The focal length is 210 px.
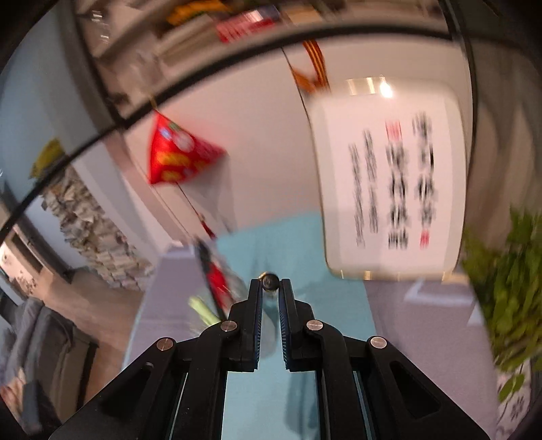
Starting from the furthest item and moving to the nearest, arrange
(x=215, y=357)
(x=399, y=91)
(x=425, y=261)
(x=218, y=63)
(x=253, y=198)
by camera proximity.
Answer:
(x=253, y=198), (x=218, y=63), (x=425, y=261), (x=399, y=91), (x=215, y=357)

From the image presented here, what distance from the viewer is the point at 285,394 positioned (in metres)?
0.187

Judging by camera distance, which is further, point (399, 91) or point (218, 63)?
point (218, 63)

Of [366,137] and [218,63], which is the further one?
[218,63]

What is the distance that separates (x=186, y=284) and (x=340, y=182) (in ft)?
1.064

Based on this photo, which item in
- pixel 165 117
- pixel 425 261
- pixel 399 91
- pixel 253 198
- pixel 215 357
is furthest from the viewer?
pixel 253 198

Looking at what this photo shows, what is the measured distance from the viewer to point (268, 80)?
0.385 m

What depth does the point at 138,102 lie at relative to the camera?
1.394 ft

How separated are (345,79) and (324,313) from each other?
48.0 cm

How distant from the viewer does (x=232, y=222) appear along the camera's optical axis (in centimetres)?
69.6

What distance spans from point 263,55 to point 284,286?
0.490 metres

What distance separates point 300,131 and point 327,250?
334 millimetres

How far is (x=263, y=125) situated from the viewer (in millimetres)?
465

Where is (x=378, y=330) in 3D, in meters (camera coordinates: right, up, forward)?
(0.131, -0.119, 0.205)

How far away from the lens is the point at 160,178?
402 millimetres

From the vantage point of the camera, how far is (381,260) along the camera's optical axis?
242 mm

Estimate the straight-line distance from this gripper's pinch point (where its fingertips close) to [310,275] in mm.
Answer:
183

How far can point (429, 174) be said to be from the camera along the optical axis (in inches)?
7.03

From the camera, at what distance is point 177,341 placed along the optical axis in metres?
0.284

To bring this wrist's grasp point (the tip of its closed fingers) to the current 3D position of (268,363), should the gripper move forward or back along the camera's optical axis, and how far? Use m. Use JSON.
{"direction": "forward", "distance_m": 0.094}

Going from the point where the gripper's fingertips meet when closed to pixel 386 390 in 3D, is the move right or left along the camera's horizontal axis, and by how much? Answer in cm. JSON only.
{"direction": "right", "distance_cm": 3.4}

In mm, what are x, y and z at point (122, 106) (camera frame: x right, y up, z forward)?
(-466, 394, 447)

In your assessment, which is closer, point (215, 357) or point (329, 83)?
point (215, 357)

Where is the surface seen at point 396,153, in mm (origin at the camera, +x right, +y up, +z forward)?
(141, 86, 190)

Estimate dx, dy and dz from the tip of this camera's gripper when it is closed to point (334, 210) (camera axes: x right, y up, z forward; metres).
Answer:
(0.079, 0.063, 0.121)

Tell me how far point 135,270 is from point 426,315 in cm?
132.7

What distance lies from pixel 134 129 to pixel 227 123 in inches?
11.55
